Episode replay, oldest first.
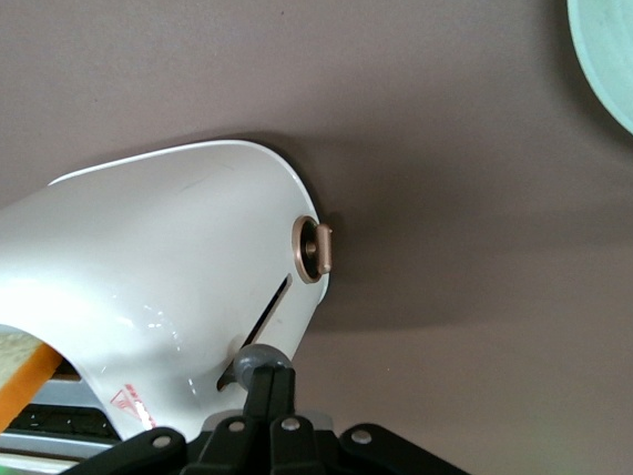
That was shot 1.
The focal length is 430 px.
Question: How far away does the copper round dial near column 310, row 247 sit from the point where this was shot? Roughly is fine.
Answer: 10 inches

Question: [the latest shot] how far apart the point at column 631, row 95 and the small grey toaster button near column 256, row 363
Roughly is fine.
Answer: 8 inches

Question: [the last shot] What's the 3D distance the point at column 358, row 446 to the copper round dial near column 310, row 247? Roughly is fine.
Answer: 6 inches

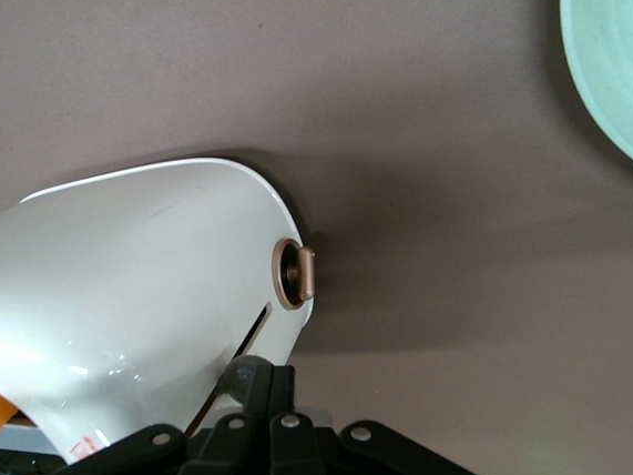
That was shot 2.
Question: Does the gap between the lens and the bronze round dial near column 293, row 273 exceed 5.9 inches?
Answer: yes

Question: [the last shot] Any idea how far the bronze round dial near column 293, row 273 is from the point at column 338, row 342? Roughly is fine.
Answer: 4 inches

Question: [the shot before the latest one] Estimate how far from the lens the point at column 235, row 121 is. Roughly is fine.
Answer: 11 inches

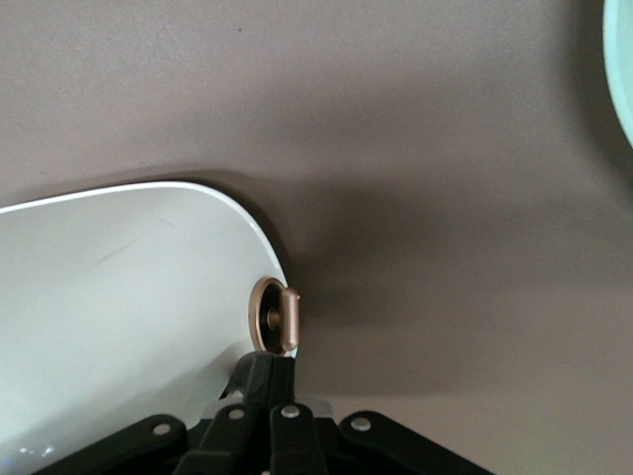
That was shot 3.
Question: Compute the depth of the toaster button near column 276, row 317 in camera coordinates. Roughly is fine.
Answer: 8 inches

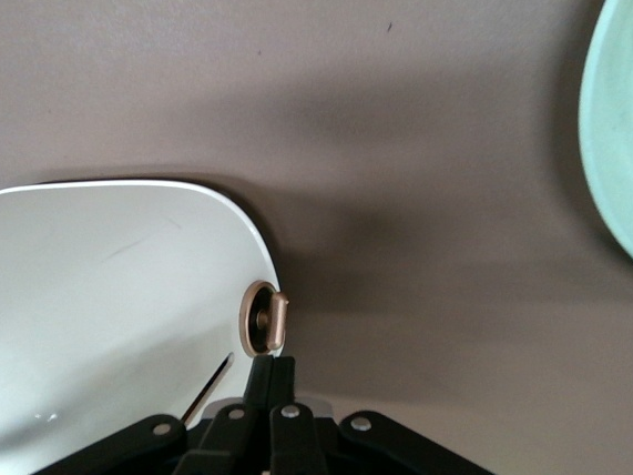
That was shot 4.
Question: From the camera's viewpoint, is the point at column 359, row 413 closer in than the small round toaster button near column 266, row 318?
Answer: yes

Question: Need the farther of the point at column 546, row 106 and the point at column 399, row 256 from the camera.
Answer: the point at column 399, row 256

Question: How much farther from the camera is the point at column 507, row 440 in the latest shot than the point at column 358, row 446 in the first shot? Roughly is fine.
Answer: 6 inches

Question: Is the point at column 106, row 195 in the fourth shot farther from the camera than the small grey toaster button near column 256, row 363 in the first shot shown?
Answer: yes

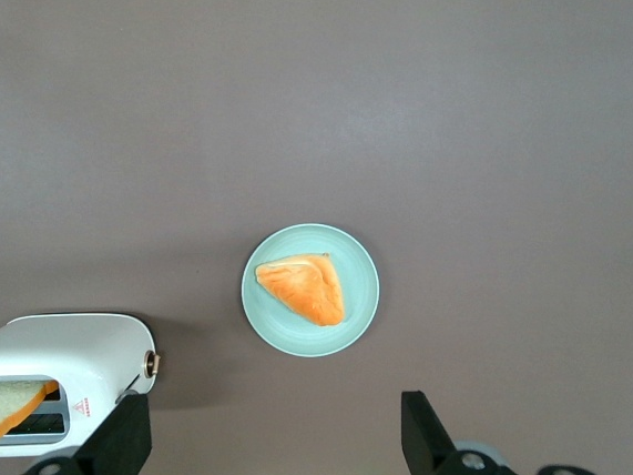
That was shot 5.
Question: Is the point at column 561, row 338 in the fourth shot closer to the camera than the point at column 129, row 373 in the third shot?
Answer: no

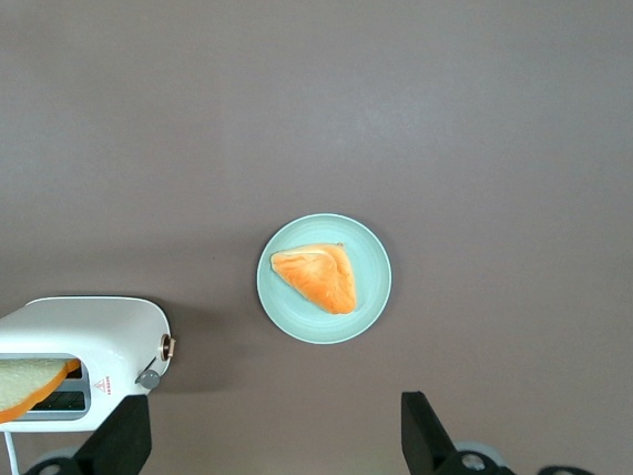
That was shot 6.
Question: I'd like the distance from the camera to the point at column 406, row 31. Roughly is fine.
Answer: 24 inches

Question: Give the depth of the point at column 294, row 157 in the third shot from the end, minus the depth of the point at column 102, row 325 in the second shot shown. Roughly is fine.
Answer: 3 inches

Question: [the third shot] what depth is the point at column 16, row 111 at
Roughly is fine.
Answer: 9 inches

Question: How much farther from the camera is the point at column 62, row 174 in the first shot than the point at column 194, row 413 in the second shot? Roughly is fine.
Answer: 7 inches

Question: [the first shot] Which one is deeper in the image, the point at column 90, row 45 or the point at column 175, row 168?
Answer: the point at column 90, row 45

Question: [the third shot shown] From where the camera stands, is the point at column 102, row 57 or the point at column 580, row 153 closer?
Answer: the point at column 580, row 153

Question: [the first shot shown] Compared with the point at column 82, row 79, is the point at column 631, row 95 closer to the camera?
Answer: yes

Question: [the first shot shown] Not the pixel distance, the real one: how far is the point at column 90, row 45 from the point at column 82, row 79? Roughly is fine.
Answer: 1 inch

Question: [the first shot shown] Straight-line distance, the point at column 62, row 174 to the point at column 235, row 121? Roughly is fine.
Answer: 6 inches

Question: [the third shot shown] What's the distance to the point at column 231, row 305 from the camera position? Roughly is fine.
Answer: 7 inches

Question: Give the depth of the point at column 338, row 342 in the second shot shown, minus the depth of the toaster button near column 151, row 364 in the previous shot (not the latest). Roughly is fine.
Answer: -12 inches

